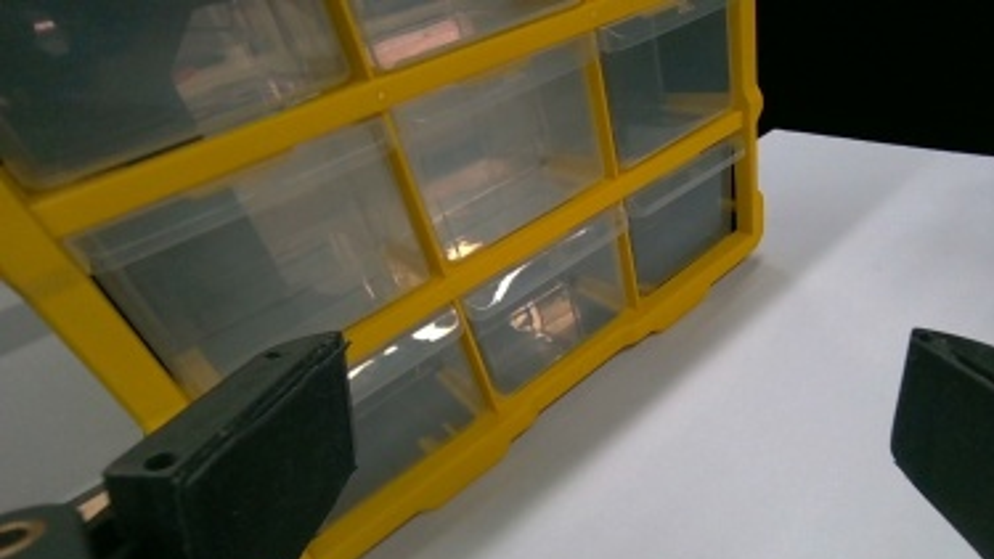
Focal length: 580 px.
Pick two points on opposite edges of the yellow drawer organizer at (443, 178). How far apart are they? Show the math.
Physical size ≈ 36.2 cm
Edges: (19, 294), (706, 294)
Apparent size = 706 − 19 = 687 px
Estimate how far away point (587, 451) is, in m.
0.332
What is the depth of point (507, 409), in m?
0.336
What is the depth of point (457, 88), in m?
0.250
